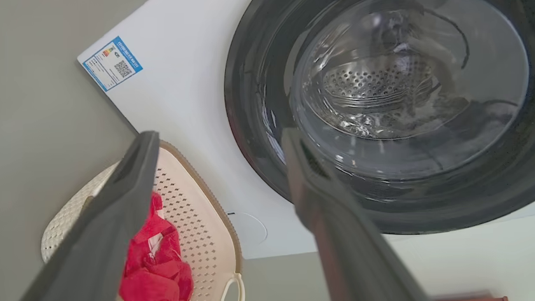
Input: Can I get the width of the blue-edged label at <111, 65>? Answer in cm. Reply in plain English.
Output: The real-world width of the blue-edged label at <111, 65> is close to 6.1 centimeters.
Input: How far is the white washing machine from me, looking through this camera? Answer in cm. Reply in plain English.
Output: Along the camera's viewing axis, the white washing machine is 40.5 centimeters out.
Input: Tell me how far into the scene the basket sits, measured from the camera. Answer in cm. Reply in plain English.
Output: The camera sees the basket at a depth of 55.9 centimeters.
